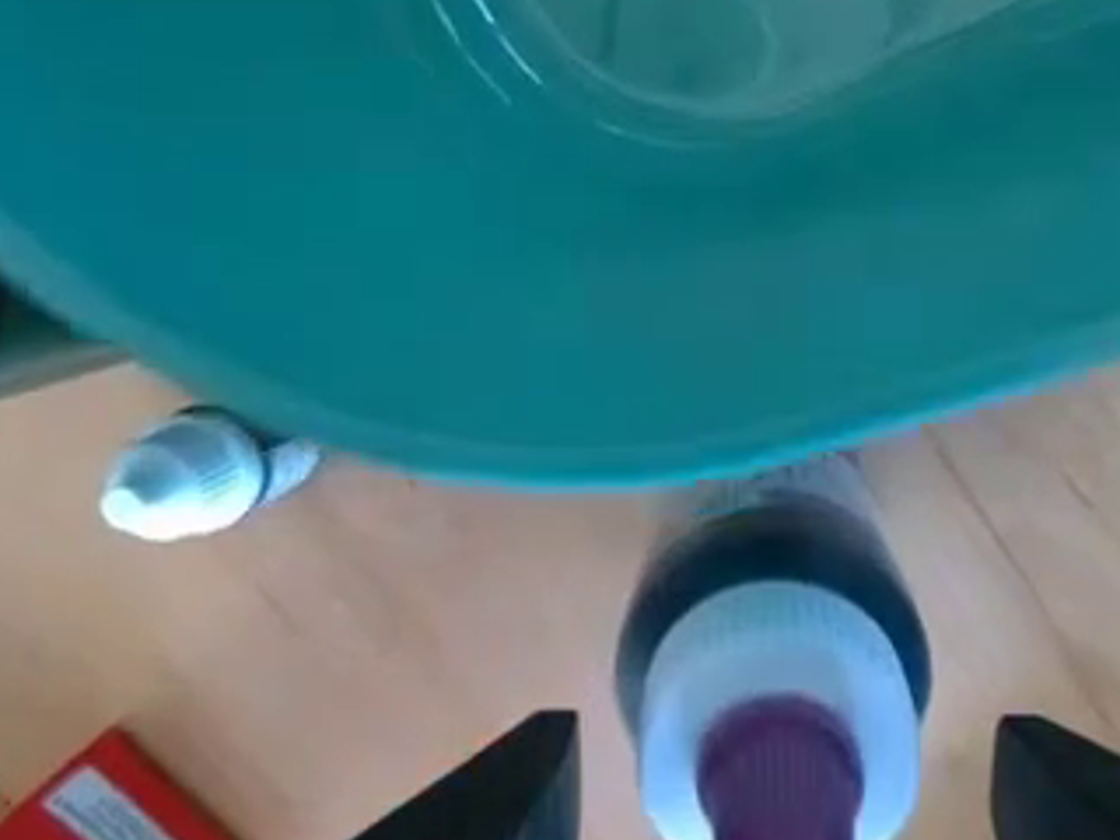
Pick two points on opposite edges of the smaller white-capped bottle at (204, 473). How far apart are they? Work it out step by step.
Real size ≈ 1.8 cm
Edges: (172, 415), (232, 522)
Size in pixels = sqrt((232 - 172)^2 + (522 - 415)^2) = 123 px
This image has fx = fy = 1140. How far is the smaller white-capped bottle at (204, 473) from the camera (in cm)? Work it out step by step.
Depth = focal length * real size / size in pixels = 1140 * 1.8 / 123 = 16.7 cm
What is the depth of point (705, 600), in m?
0.114
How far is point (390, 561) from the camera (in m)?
0.200
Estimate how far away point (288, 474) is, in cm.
18.7
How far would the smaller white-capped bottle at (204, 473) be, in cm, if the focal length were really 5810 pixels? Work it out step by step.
Depth = focal length * real size / size in pixels = 5810 * 1.8 / 123 = 85.0 cm
